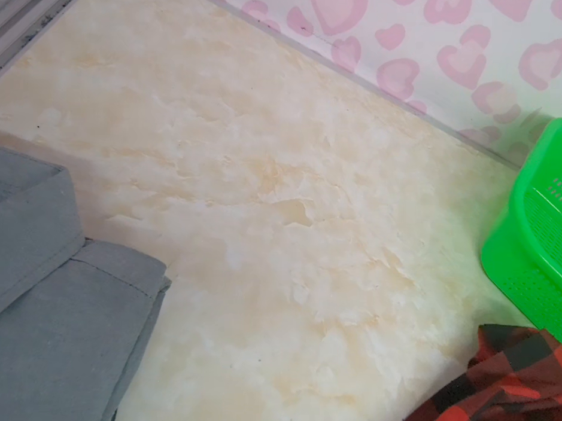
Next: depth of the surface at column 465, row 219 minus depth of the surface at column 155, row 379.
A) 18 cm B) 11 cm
A
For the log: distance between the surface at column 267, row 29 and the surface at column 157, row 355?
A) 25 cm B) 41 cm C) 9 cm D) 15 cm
B
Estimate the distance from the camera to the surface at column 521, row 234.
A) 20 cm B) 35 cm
B
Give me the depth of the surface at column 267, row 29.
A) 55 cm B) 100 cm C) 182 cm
A
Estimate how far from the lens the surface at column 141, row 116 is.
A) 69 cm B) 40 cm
B
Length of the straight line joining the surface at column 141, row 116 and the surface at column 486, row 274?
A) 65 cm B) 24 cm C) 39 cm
C
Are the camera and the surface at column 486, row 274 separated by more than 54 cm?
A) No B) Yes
A
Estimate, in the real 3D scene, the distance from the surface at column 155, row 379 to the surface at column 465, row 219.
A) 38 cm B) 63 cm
A
